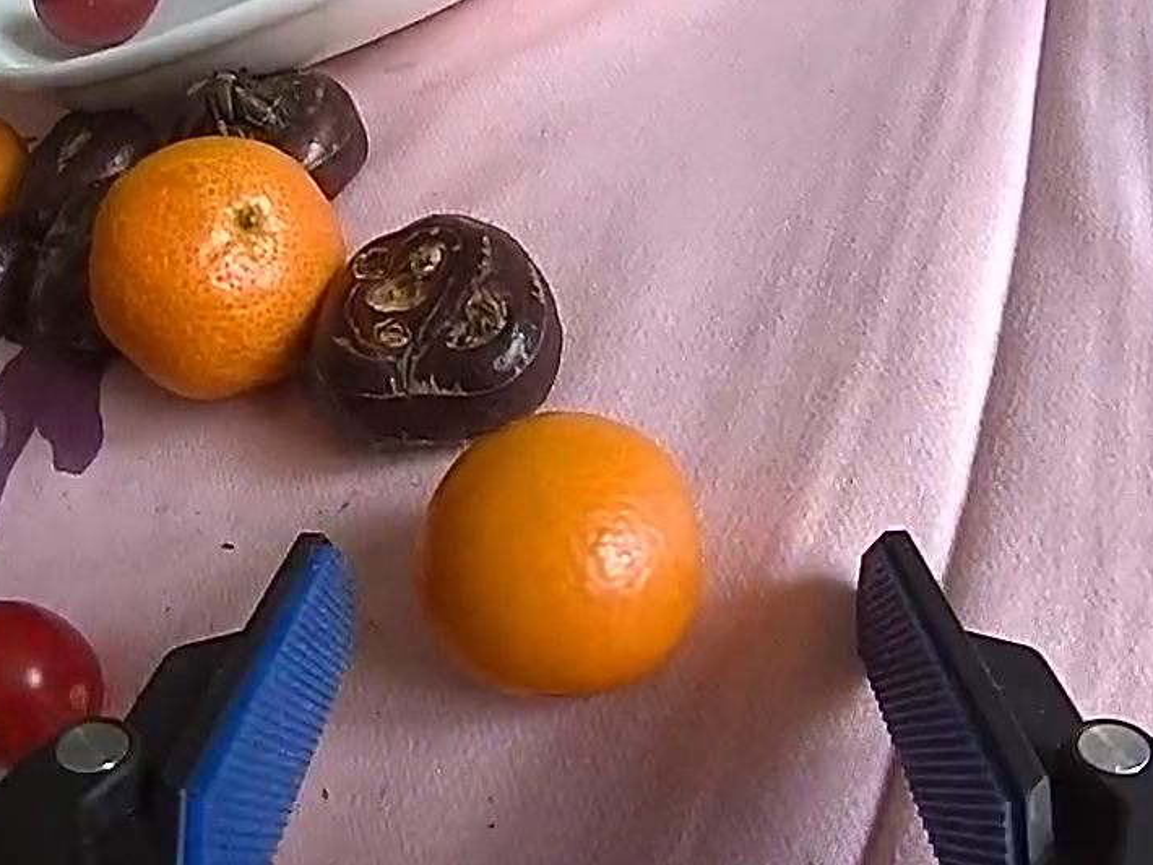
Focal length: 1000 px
the orange at (562, 536) vs the white plate farther = the white plate
the orange at (562, 536) span across = 3 cm
